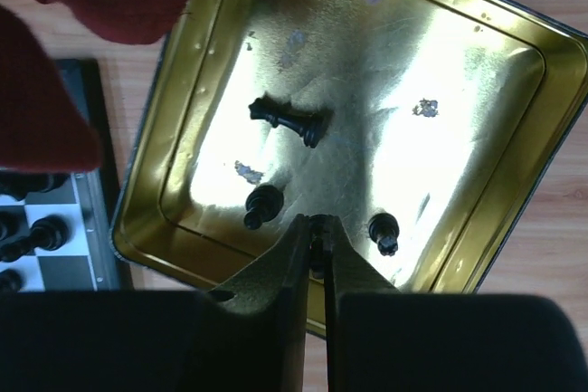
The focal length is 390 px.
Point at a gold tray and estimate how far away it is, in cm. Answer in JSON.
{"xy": [534, 138], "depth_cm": 18.7}
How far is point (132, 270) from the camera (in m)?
0.24
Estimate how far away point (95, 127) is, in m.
0.21
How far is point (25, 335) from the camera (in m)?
0.03
